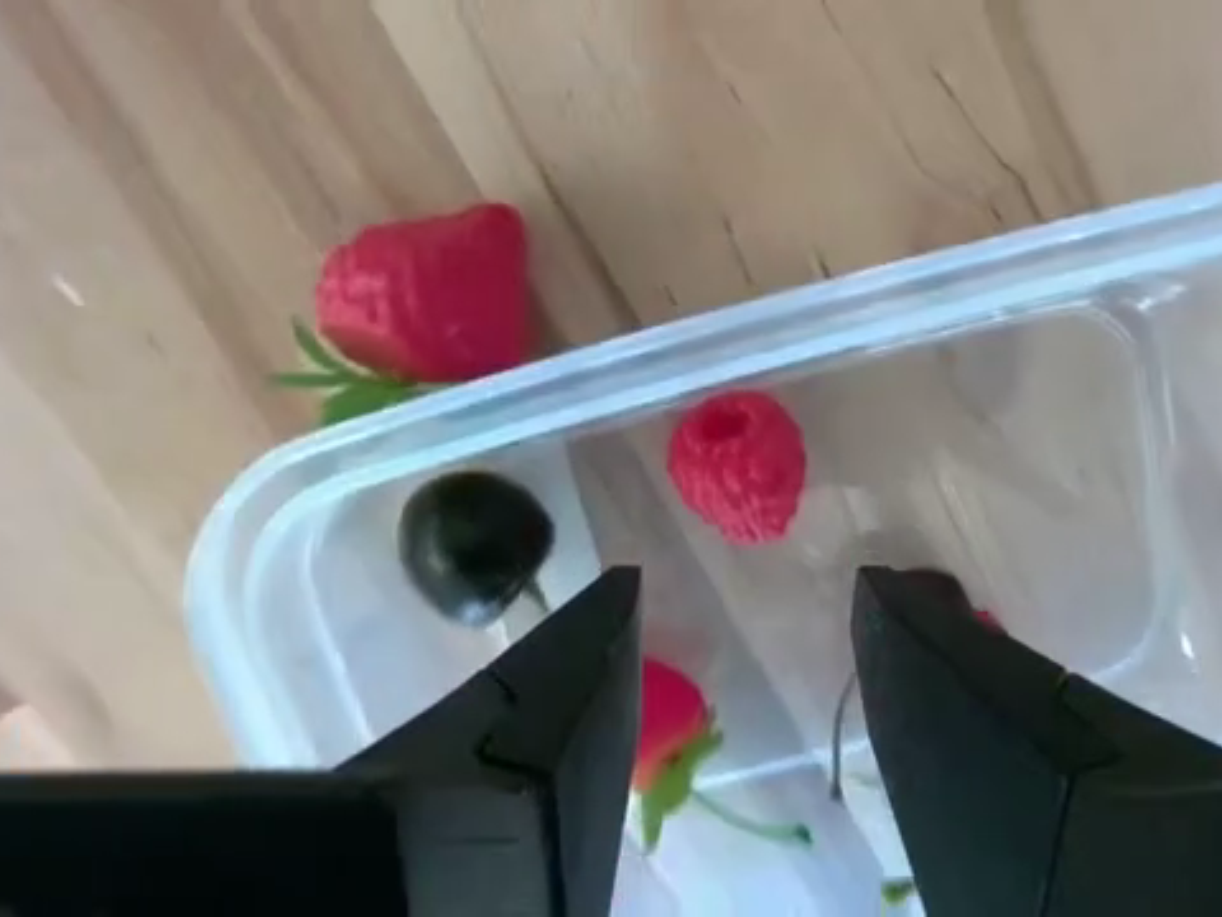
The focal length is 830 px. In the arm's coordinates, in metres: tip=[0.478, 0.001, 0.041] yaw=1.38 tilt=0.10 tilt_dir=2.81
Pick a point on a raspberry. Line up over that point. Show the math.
Raspberry: at (737, 469)
Spot straight below the gripper: (750, 546)
Error right in the image ≈ -0.003 m
Error up in the image ≈ 0.014 m
Image right, in the arm's axes = (cos(yaw), sin(yaw)) = (cos(1.38), sin(1.38)) = (0.190, 0.982)
Image up, in the arm's axes = (-sin(yaw), cos(yaw)) = (-0.982, 0.190)
Move = error right × image right + error up × image up = -0.003 × (0.190, 0.982) + 0.014 × (-0.982, 0.190) = (-0.014, 0.000) m
New position = tip + move = (0.478, 0.001) + (-0.014, 0.000) = (0.464, 0.001) m
Distance to move = √((-0.014)² + 0.000²) = 0.014 m
Lined up to begin with (within 0.02 m)? 0.014 < 0.02, so yes
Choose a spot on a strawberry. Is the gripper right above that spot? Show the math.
Strawberry: at (668, 722)
Spot straight below the gripper: (750, 546)
Error right in the image ≈ -0.014 m
Error up in the image ≈ -0.036 m
Image right, in the arm's axes = (cos(yaw), sin(yaw)) = (cos(1.38), sin(1.38)) = (0.190, 0.982)
Image up, in the arm's axes = (-sin(yaw), cos(yaw)) = (-0.982, 0.190)
Move = error right × image right + error up × image up = -0.014 × (0.190, 0.982) + (-0.036) × (-0.982, 0.190) = (0.033, -0.021) m
New position = tip + move = (0.478, 0.001) + (0.033, -0.021) = (0.511, -0.020) m
Distance to move = √(0.033² + (-0.021)²) = 0.039 m
Lined up (within 0.02 m)? 0.039 ≥ 0.02, so no
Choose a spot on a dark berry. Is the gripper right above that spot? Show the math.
Dark berry: at (474, 541)
Spot straight below the gripper: (750, 546)
Error right in the image ≈ -0.043 m
Error up in the image ≈ 0.003 m
Image right, in the arm's axes = (cos(yaw), sin(yaw)) = (cos(1.38), sin(1.38)) = (0.190, 0.982)
Image up, in the arm's axes = (-sin(yaw), cos(yaw)) = (-0.982, 0.190)
Move = error right × image right + error up × image up = -0.043 × (0.190, 0.982) + 0.003 × (-0.982, 0.190) = (-0.011, -0.042) m
New position = tip + move = (0.478, 0.001) + (-0.011, -0.042) = (0.467, -0.041) m
Distance to move = √((-0.011)² + (-0.042)²) = 0.043 m
Lined up (within 0.02 m)? 0.043 ≥ 0.02, so no
